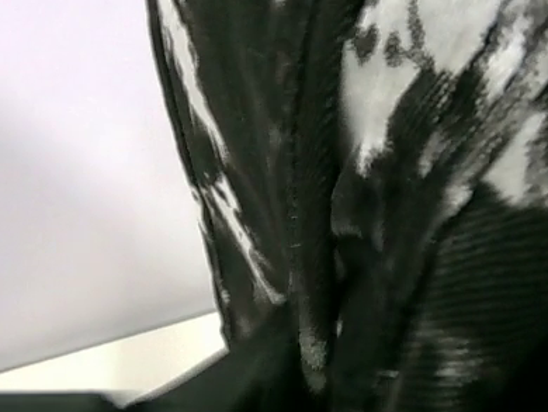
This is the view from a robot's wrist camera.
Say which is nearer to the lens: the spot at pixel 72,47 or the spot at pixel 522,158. The spot at pixel 522,158.
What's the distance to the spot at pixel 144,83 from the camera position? 48 centimeters.
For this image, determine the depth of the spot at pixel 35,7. 44 centimeters.
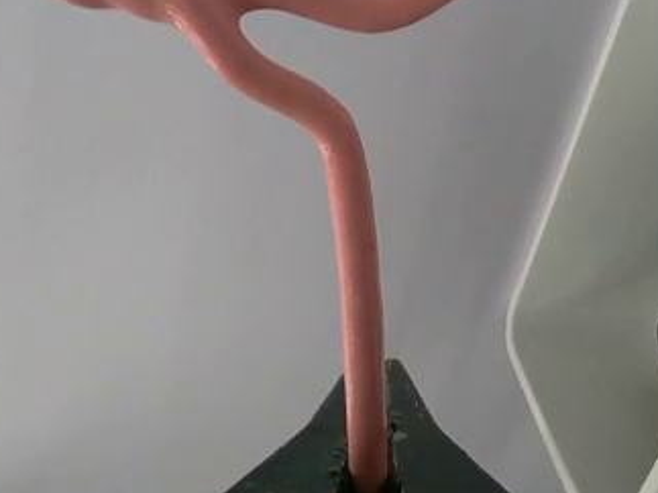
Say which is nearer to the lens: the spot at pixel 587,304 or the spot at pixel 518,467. The spot at pixel 587,304.
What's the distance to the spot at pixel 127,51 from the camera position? 58 centimeters.
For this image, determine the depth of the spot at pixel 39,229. 63 centimeters.
